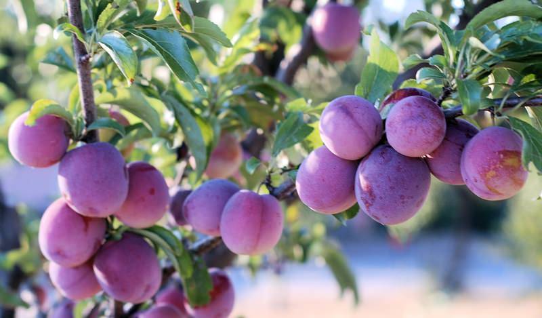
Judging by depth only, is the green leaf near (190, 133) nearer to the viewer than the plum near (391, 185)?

nope

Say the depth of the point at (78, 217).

about 60.6 cm

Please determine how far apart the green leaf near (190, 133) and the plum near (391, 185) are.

about 19.7 cm

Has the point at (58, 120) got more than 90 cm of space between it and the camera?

nope

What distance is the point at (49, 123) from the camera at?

about 59.2 cm

